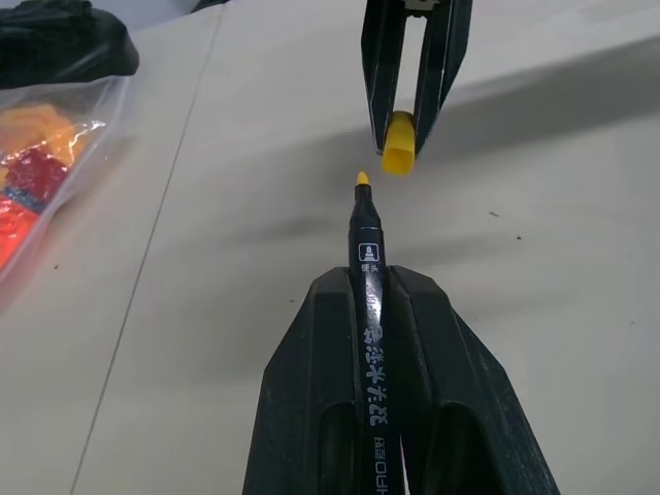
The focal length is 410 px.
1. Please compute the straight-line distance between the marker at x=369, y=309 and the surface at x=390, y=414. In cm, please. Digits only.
2
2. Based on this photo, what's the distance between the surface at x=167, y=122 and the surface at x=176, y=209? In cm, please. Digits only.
13
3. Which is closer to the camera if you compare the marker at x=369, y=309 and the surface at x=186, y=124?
marker at x=369, y=309
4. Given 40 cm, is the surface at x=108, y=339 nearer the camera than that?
Yes.
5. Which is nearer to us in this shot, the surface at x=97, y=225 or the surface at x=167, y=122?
surface at x=97, y=225
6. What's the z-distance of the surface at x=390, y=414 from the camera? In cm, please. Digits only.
7
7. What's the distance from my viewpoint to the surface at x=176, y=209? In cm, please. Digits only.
29
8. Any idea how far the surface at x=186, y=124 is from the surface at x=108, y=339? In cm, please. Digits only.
21
